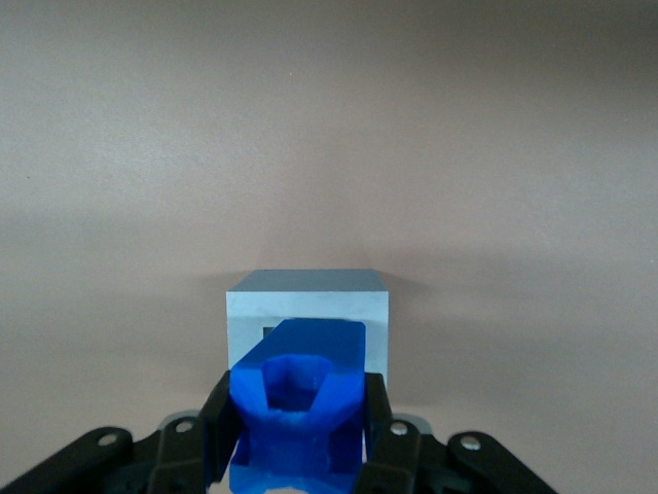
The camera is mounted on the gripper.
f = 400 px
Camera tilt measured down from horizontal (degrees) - 84 deg
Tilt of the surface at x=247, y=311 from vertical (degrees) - 85 deg
